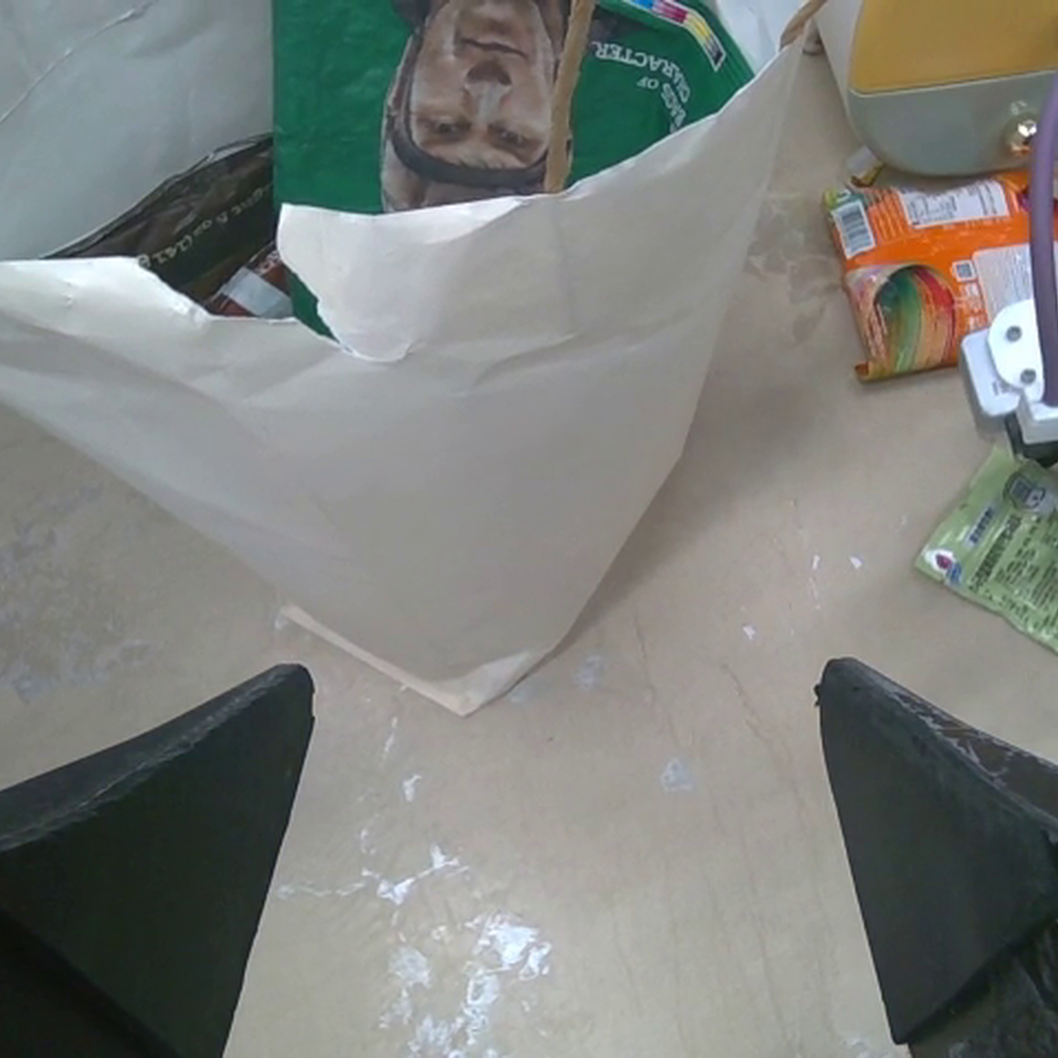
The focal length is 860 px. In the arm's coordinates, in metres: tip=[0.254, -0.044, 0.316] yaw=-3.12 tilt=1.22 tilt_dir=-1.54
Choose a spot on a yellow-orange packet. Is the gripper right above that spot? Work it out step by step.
Yellow-orange packet: at (935, 258)
Spot straight below the gripper: (612, 817)
Gap right in the image ≈ 0.192 m
Gap up in the image ≈ 0.305 m
Image right, in the arm's axes = (cos(yaw), sin(yaw)) = (cos(-3.12), sin(-3.12)) = (-1.000, -0.022)
Image up, in the arm's axes = (-sin(yaw), cos(yaw)) = (0.022, -1.000)
Move = gap right · image right + gap up · image up = 0.192 · (-1.000, -0.022) + 0.305 · (0.022, -1.000) = (-0.185, -0.309) m
Target = tip + move = (0.254, -0.044) + (-0.185, -0.309) = (0.069, -0.353) m
Distance to move = √((-0.185)² + (-0.309)²) = 0.360 m
Lined up (within 0.02 m)? 0.360 ≥ 0.02, so no
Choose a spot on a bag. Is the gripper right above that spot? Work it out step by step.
Bag: at (435, 474)
Spot straight below the gripper: (612, 817)
Gap right in the image ≈ -0.049 m
Gap up in the image ≈ 0.088 m
Image right, in the arm's axes = (cos(yaw), sin(yaw)) = (cos(-3.12), sin(-3.12)) = (-1.000, -0.022)
Image up, in the arm's axes = (-sin(yaw), cos(yaw)) = (0.022, -1.000)
Move = gap right · image right + gap up · image up = -0.049 · (-1.000, -0.022) + 0.088 · (0.022, -1.000) = (0.051, -0.087) m
Target = tip + move = (0.254, -0.044) + (0.051, -0.087) = (0.305, -0.131) m
Distance to move = √(0.051² + (-0.087)²) = 0.101 m
Lined up (within 0.02 m)? 0.101 ≥ 0.02, so no
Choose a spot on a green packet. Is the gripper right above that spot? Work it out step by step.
Green packet: at (1008, 549)
Spot straight below the gripper: (612, 817)
Gap right in the image ≈ 0.216 m
Gap up in the image ≈ 0.135 m
Image right, in the arm's axes = (cos(yaw), sin(yaw)) = (cos(-3.12), sin(-3.12)) = (-1.000, -0.022)
Image up, in the arm's axes = (-sin(yaw), cos(yaw)) = (0.022, -1.000)
Move = gap right · image right + gap up · image up = 0.216 · (-1.000, -0.022) + 0.135 · (0.022, -1.000) = (-0.213, -0.140) m
Target = tip + move = (0.254, -0.044) + (-0.213, -0.140) = (0.041, -0.184) m
Distance to move = √((-0.213)² + (-0.140)²) = 0.255 m
Lined up (within 0.02 m)? 0.255 ≥ 0.02, so no
